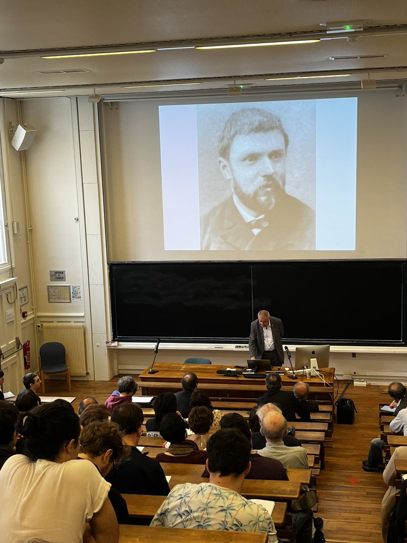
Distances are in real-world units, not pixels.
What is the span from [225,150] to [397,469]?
5.89m

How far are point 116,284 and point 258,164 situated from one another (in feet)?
9.71

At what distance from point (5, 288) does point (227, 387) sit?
137 inches

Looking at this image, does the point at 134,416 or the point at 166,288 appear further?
the point at 166,288

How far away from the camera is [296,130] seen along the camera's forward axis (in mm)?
8711

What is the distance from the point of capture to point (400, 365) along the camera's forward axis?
877 cm

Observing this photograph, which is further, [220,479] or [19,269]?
[19,269]

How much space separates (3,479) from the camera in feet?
6.72

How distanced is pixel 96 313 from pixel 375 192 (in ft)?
15.6

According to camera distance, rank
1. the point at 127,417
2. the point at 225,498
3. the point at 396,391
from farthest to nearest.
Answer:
the point at 396,391 > the point at 127,417 > the point at 225,498

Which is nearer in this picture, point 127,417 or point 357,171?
point 127,417

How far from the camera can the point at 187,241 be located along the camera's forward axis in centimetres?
926

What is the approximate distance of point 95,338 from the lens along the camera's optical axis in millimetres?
9445

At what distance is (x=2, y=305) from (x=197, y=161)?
3633 mm

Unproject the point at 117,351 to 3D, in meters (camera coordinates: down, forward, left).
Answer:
(1.33, 9.62, 1.43)

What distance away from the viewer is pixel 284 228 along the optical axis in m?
8.90

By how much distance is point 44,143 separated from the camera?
9227mm

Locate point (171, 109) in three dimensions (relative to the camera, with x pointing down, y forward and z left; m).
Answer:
(-2.52, 9.01, 0.50)

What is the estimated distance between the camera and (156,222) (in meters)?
9.27

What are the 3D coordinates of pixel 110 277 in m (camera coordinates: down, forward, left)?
(0.10, 9.34, 1.50)

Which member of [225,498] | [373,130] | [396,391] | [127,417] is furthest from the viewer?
[373,130]

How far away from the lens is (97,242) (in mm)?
9211

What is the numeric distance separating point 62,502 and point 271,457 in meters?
2.54
